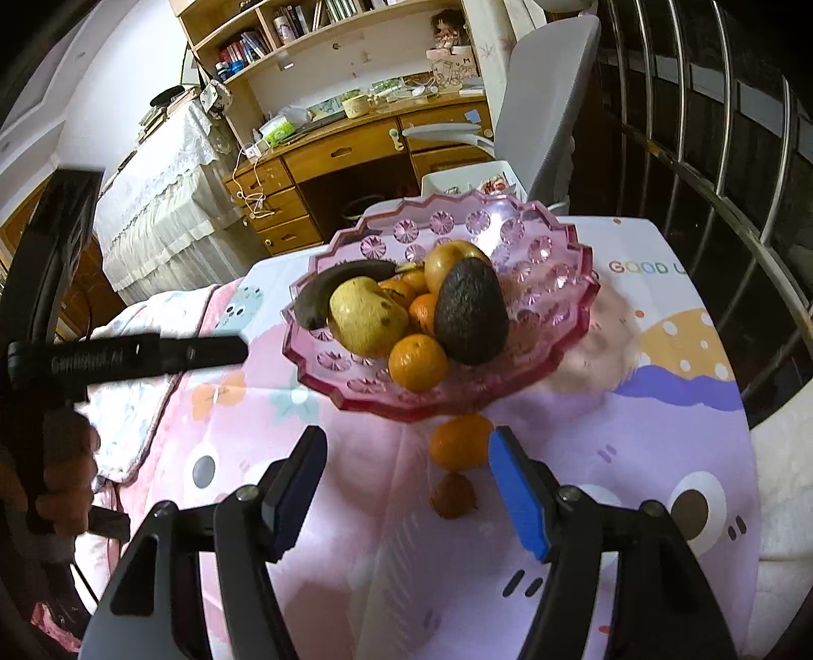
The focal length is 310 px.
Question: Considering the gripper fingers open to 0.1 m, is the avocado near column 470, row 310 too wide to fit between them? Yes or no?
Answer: no

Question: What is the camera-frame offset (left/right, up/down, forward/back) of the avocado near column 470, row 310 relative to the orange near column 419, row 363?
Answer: right: 0.033 m, up: 0.035 m, back: 0.004 m

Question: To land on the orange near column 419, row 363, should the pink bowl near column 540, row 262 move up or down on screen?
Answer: down

